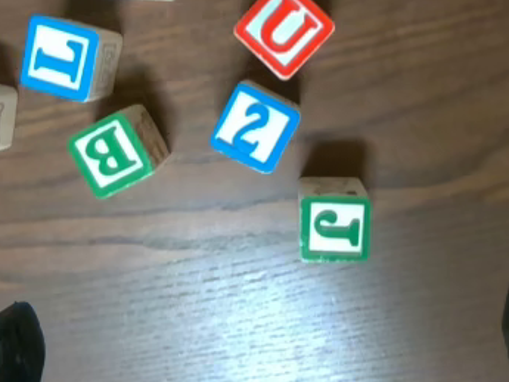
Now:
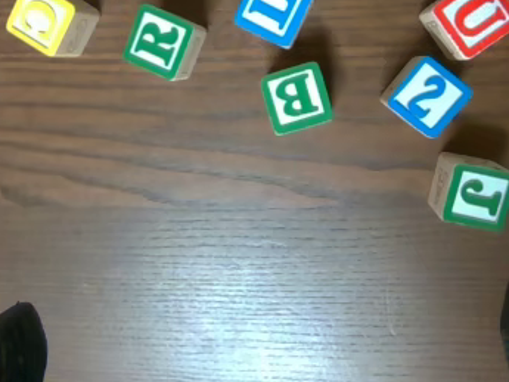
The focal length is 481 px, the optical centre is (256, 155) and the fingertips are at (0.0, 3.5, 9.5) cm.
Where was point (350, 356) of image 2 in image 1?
out of view
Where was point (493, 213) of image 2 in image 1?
[355, 243]
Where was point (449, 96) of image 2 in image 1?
[275, 123]
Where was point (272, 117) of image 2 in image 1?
[89, 180]
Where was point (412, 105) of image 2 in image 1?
[237, 140]
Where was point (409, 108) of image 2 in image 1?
[235, 144]
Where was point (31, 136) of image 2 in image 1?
out of view
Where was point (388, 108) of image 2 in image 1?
[213, 148]
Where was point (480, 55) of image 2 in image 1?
[307, 68]
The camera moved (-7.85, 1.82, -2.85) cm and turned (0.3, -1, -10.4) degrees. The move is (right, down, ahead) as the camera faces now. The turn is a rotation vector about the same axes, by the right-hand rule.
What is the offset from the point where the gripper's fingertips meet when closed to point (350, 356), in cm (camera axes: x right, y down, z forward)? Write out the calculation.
Match in image 1: out of view, so can't triangulate
Depth by eye ≈ 29.3 cm
Right of the camera = (x − centre x) × depth ÷ focal length = (350 − 256) × 29.3 ÷ 481 = 5.7 cm
Down from the camera = (y − centre y) × depth ÷ focal length = (356 − 155) × 29.3 ÷ 481 = 12.2 cm
From the fingertips = (right, down, depth) − fingertips = (5.7, 12.2, 29.3) − (0.0, 3.5, 9.5) = (5.7, 8.7, 19.8) cm
Between the fingers? no
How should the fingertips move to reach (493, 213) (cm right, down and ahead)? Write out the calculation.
Match in image 1: (355, 243)
Lens distortion: small
Without the rotation = (355, 243) rotated by (-0.3, 1, 10.4) degrees = (346, 263)
Shift in x = 346 − 493 = -147 px
Pixels from centre = 346 − 256 = 90 px
Depth = (focal length × move right − pixels from centre × move ahead) ÷ shift = (481 × (-7.85) − 90 × (-2.85)) ÷ (-147) = (-3775.85 − (-256.5)) ÷ (-147) = -3519.35 ÷ (-147) = 23.9 cm
Right of the camera = (x − centre x) × depth ÷ focal length = (493 − 256) × 23.9 ÷ 481 = 11.8 cm
Down from the camera = (y − centre y) × depth ÷ focal length = (213 − 155) × 23.9 ÷ 481 = 2.9 cm
From the fingertips = (right, down, depth) − fingertips = (11.8, 2.9, 23.9) − (0.0, 3.5, 9.5) = (11.8, -0.6, 14.4) cm
Between the fingers? no
